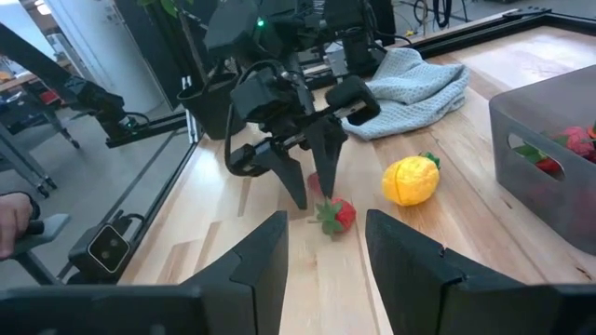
**Question:** Viewed in portrait after a clockwise quarter-turn, does the lemon lie toward the top or bottom?
**Answer:** bottom

**Question:** In a selfie-style mirrored version of this photo, is the lemon on the left side?
**Answer:** yes

